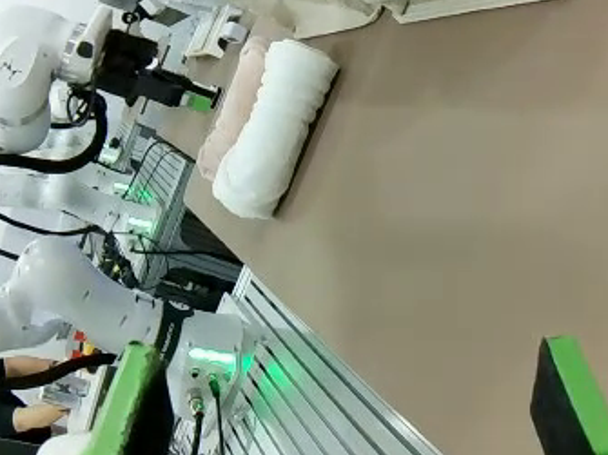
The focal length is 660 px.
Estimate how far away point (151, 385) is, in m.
0.121
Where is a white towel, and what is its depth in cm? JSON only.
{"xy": [256, 169], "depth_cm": 73.1}
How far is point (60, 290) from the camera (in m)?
0.891
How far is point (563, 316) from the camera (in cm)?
35.2
